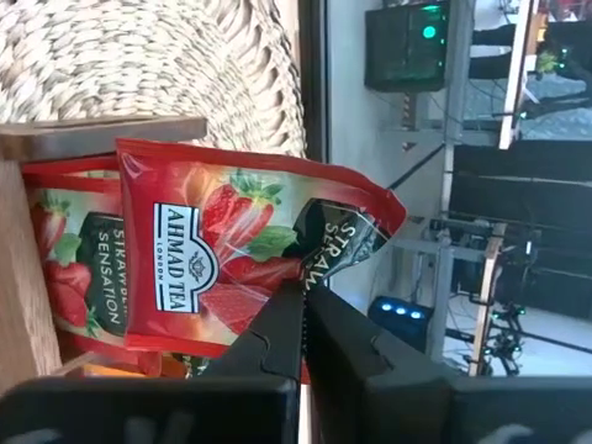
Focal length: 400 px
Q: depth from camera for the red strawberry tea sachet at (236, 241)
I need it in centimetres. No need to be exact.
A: 10 centimetres
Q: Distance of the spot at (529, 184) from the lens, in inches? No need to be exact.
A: 130 inches
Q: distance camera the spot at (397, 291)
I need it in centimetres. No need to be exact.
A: 349 centimetres
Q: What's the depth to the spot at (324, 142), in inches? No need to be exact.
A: 14 inches
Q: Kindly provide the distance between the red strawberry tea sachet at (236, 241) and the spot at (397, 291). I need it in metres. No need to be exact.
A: 3.54 metres
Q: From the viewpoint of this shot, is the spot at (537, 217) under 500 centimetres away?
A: yes
